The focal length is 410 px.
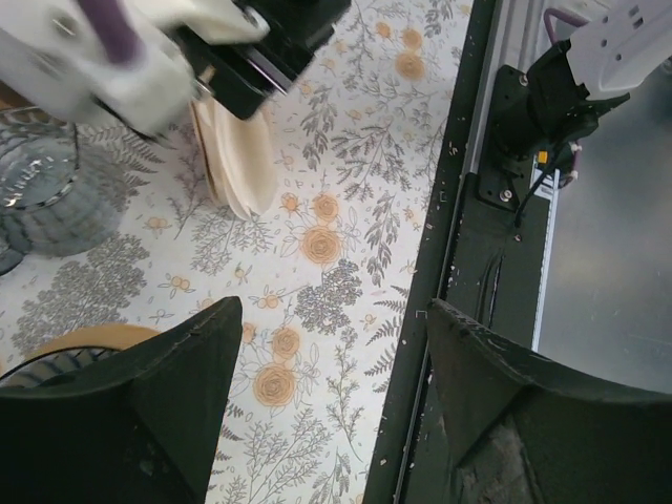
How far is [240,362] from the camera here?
1.265 ft

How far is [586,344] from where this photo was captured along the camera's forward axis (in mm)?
497

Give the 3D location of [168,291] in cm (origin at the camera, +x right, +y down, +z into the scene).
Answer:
(-15.7, 3.3, 38.0)

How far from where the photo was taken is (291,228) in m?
0.42

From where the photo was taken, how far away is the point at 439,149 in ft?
1.62

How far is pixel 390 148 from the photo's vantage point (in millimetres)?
477

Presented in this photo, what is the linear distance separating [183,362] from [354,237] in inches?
14.02

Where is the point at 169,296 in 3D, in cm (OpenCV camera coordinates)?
(-15.6, 3.8, 37.9)

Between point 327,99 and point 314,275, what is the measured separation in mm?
204

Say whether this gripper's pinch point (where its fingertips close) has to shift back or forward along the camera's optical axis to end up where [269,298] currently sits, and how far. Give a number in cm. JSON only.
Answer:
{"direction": "forward", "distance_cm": 25.5}

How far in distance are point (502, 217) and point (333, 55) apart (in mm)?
281

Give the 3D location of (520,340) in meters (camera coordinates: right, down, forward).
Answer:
(0.211, 0.098, 0.470)

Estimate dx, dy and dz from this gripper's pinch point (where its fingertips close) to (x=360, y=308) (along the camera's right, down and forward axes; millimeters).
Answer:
(26, 35, 279)

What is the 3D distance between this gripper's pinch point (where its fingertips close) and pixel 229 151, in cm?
24.3

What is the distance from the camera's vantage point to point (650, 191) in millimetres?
579

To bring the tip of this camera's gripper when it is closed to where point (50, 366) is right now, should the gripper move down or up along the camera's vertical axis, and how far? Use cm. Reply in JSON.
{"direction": "down", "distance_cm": 3.0}

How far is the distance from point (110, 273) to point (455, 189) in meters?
0.38

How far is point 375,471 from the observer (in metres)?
0.40

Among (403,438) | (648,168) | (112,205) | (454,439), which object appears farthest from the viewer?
(648,168)

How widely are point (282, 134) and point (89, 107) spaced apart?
0.35 m

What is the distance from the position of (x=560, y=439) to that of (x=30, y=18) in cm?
13.4

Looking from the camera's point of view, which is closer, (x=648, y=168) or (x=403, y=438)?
(x=403, y=438)

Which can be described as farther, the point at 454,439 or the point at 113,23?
the point at 454,439

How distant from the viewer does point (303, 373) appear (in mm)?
400

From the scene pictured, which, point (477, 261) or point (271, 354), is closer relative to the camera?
point (271, 354)

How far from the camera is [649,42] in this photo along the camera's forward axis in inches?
12.47

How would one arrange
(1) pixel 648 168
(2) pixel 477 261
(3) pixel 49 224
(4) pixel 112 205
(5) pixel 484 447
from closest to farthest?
(5) pixel 484 447 < (3) pixel 49 224 < (4) pixel 112 205 < (2) pixel 477 261 < (1) pixel 648 168
